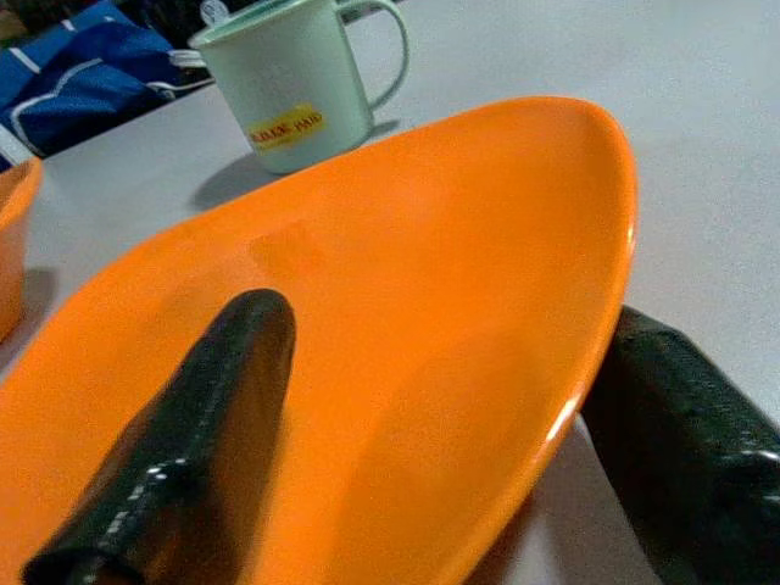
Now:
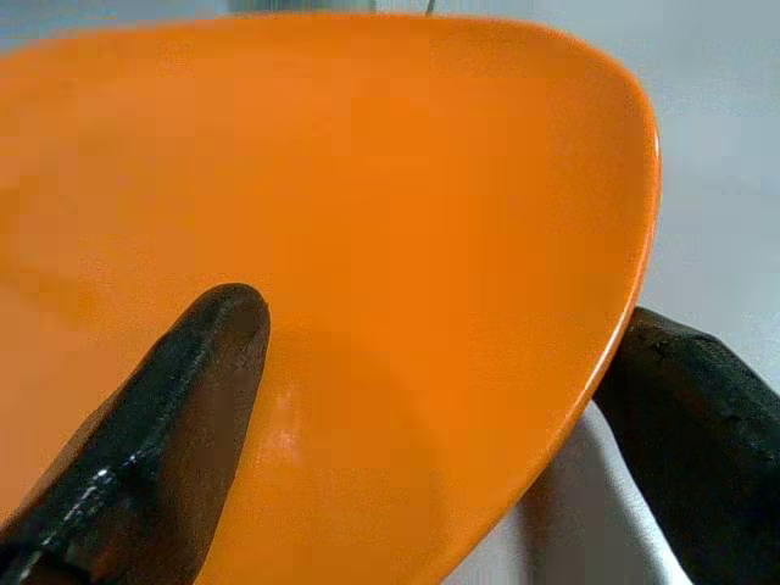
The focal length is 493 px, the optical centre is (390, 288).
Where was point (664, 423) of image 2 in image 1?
on the gripper
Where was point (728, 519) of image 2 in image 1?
on the gripper
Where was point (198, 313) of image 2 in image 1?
on the gripper
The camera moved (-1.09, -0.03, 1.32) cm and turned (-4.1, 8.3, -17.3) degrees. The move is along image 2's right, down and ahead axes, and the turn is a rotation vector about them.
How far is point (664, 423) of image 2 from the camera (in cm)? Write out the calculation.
Same point in image 1: it moves with the camera, so can't triangulate
Estimated depth ~ 7.2 cm
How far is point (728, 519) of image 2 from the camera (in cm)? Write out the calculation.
Same point in image 1: it moves with the camera, so can't triangulate
Estimated depth ~ 6.3 cm
